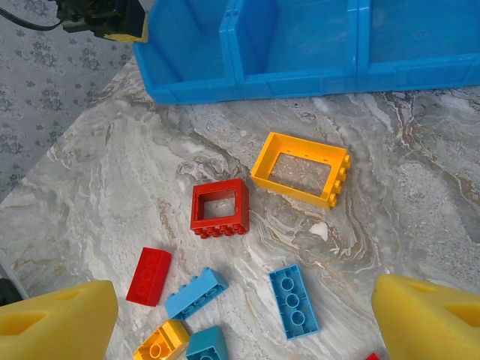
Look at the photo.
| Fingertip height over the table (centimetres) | 23.0 |
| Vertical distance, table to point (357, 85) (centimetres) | 3.5 |
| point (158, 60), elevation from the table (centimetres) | 7.3 |
